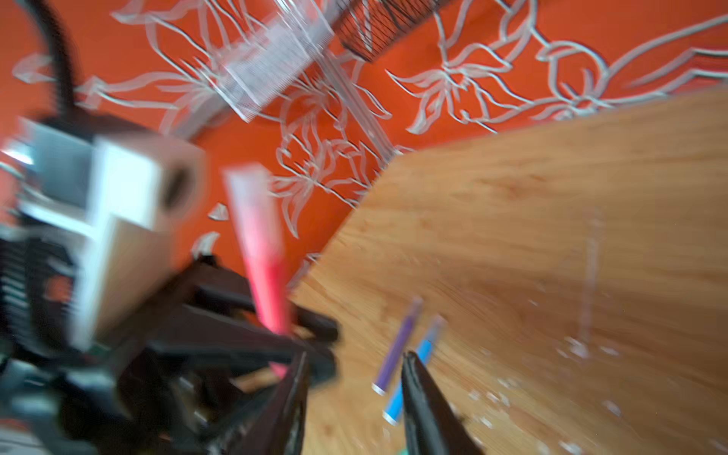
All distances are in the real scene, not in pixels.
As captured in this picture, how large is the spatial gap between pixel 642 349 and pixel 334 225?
65.2 cm

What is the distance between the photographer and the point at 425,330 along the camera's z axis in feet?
1.163

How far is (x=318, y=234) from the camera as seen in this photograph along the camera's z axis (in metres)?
0.757

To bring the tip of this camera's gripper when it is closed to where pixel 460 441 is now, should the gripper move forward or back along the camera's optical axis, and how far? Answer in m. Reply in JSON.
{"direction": "back", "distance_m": 0.036}

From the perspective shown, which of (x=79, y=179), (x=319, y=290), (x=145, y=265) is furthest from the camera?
(x=319, y=290)

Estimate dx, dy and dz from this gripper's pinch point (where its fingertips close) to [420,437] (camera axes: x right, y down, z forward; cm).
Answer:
(2.0, 0.8, -2.1)

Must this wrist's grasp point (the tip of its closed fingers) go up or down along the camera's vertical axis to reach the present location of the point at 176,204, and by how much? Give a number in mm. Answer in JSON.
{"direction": "up", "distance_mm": 57}

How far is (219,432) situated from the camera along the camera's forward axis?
0.402ft

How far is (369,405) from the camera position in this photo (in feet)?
1.105

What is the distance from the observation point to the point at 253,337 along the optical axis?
11.7cm

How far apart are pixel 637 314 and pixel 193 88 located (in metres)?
0.795

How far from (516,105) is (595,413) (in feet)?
1.608

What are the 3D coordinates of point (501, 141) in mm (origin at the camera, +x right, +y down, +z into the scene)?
(300, -150, 522)

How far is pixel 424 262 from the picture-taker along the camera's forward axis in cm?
44.0

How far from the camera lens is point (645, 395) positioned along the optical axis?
198 millimetres

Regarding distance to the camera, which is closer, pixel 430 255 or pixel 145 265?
pixel 145 265

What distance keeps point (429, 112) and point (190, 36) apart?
579 millimetres

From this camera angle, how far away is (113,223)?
9.6 centimetres

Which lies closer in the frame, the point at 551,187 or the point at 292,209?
the point at 551,187

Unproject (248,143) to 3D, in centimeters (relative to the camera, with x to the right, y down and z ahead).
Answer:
(-26.8, -17.9, 64.1)

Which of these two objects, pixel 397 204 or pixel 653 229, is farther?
pixel 397 204

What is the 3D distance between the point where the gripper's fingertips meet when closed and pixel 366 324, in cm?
36.0

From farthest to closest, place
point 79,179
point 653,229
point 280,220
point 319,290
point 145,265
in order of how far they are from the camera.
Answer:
point 280,220 > point 319,290 > point 653,229 > point 145,265 > point 79,179

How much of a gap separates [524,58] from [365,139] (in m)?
0.467

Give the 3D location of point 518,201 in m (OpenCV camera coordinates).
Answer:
(0.254, -0.027, 0.397)

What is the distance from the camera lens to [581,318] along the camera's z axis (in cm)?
25.4

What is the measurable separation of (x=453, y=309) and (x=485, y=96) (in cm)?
42.9
